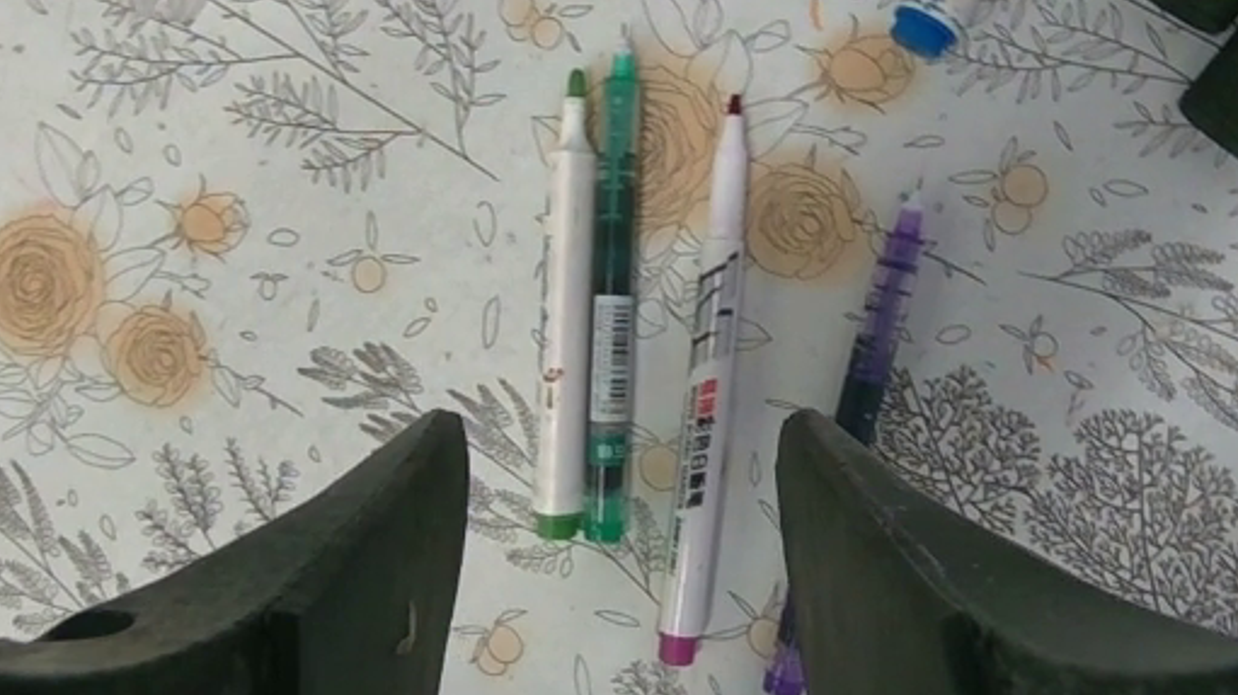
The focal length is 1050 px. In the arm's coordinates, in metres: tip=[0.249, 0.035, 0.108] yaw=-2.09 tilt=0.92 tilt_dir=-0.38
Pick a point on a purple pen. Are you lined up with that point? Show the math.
Purple pen: at (875, 342)
Where the gripper would land if lowered straight down: (700, 396)
Gap right in the picture ≈ 0.041 m
Gap up in the picture ≈ 0.012 m
Picture right, in the arm's axes = (cos(yaw), sin(yaw)) = (cos(-2.09), sin(-2.09)) = (-0.496, -0.868)
Picture up, in the arm's axes = (-sin(yaw), cos(yaw)) = (0.868, -0.496)
Move = gap right × picture right + gap up × picture up = 0.041 × (-0.496, -0.868) + 0.012 × (0.868, -0.496) = (-0.010, -0.042) m
Goal = tip + move = (0.249, 0.035) + (-0.010, -0.042) = (0.239, -0.007) m
Distance to move = √((-0.010)² + (-0.042)²) = 0.043 m
Lined up (within 0.02 m)? 0.043 ≥ 0.02, so no
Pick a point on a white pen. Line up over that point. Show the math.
White pen: at (718, 291)
Where the gripper would land if lowered straight down: (700, 396)
Gap right in the picture ≈ 0.005 m
Gap up in the picture ≈ 0.024 m
Picture right, in the arm's axes = (cos(yaw), sin(yaw)) = (cos(-2.09), sin(-2.09)) = (-0.496, -0.868)
Picture up, in the arm's axes = (-sin(yaw), cos(yaw)) = (0.868, -0.496)
Move = gap right × picture right + gap up × picture up = 0.005 × (-0.496, -0.868) + 0.024 × (0.868, -0.496) = (0.018, -0.016) m
Goal = tip + move = (0.249, 0.035) + (0.018, -0.016) = (0.267, 0.019) m
Distance to move = √(0.018² + (-0.016)²) = 0.024 m
Lined up already (within 0.02 m)? 0.024 ≥ 0.02, so no
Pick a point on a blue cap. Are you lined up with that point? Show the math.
Blue cap: at (926, 32)
Where the gripper would land if lowered straight down: (700, 396)
Gap right in the picture ≈ 0.053 m
Gap up in the picture ≈ 0.081 m
Picture right, in the arm's axes = (cos(yaw), sin(yaw)) = (cos(-2.09), sin(-2.09)) = (-0.496, -0.868)
Picture up, in the arm's axes = (-sin(yaw), cos(yaw)) = (0.868, -0.496)
Move = gap right × picture right + gap up × picture up = 0.053 × (-0.496, -0.868) + 0.081 × (0.868, -0.496) = (0.044, -0.086) m
Goal = tip + move = (0.249, 0.035) + (0.044, -0.086) = (0.293, -0.051) m
Distance to move = √(0.044² + (-0.086)²) = 0.097 m
Lined up (within 0.02 m)? 0.097 ≥ 0.02, so no
